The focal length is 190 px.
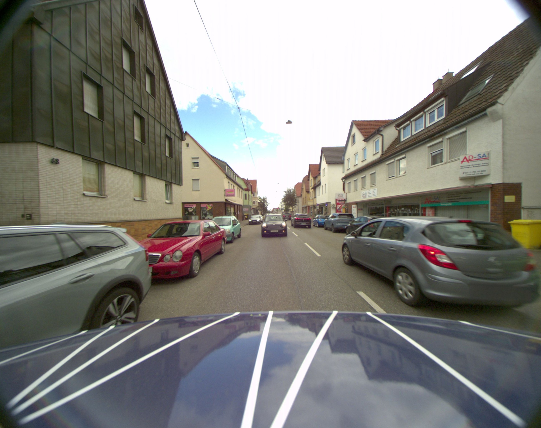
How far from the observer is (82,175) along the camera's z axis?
263 inches

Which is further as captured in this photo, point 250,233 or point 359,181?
point 359,181

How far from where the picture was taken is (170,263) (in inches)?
164

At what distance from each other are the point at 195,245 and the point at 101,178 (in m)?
5.36

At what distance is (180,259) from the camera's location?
14.0ft

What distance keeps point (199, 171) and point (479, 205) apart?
2527 cm

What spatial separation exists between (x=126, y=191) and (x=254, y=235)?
29.3 feet

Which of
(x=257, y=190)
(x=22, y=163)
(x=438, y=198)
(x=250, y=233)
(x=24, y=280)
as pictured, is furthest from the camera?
(x=257, y=190)

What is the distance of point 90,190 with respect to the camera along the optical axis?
694 centimetres

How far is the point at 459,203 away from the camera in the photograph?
32.3ft

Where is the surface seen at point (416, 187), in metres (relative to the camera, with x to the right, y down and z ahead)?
(9.41, -1.86, 12.29)

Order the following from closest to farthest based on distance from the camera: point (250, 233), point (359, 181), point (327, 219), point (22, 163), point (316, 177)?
point (22, 163) → point (250, 233) → point (327, 219) → point (359, 181) → point (316, 177)

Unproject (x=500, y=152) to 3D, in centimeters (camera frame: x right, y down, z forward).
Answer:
(932, -260, 772)

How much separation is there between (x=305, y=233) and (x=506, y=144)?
10899mm

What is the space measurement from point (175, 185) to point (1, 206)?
753 cm

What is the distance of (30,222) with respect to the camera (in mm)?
5138

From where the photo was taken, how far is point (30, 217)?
5.14 metres

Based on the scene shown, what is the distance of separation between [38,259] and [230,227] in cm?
901

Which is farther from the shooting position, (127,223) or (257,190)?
(257,190)

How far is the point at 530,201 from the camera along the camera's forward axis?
302 inches

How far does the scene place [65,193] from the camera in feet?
19.3

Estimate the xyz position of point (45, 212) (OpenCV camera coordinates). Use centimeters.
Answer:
(-638, -11, 537)

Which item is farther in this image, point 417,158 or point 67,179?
point 417,158
